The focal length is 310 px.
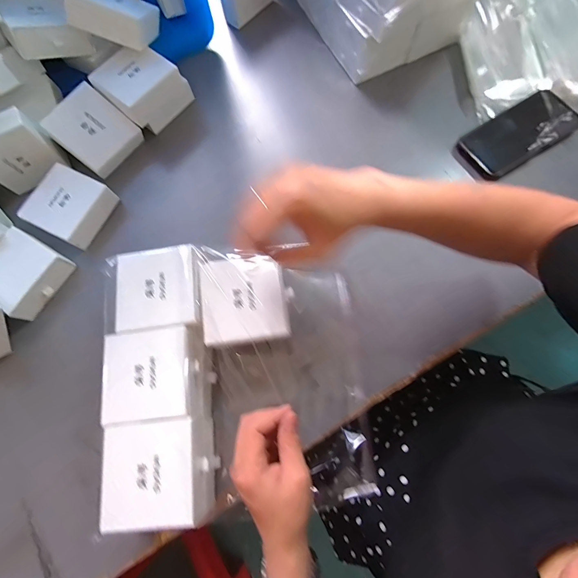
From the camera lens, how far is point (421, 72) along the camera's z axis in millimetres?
491

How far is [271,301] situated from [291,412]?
0.113 metres

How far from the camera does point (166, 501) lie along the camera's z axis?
288mm

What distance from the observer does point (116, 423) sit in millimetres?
307

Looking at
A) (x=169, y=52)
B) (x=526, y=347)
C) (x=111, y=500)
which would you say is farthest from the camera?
(x=169, y=52)

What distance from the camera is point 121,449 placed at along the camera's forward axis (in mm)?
301

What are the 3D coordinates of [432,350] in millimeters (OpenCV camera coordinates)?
(180, 77, 384)

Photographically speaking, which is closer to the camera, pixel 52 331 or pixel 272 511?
pixel 272 511

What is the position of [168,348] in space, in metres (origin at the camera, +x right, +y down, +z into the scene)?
(-0.127, 0.063, 0.326)

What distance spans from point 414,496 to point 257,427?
0.729 ft

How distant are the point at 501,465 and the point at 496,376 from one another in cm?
31.9

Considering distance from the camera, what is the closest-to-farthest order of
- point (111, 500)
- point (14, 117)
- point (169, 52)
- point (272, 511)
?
1. point (272, 511)
2. point (111, 500)
3. point (14, 117)
4. point (169, 52)

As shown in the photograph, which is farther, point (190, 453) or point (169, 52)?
point (169, 52)

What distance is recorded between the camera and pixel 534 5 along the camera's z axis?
19.95 inches

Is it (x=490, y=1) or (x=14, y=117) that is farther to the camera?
(x=490, y=1)

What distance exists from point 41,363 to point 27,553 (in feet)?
0.701

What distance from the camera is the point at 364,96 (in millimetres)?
495

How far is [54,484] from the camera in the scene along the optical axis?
0.384 meters

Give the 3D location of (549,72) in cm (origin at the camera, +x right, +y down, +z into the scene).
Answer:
(39.6, -32.9, 46.8)

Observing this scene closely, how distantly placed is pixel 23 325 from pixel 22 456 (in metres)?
0.163

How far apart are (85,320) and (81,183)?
195 mm

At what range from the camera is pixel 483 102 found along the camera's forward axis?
0.466 meters

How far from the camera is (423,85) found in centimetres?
48.4
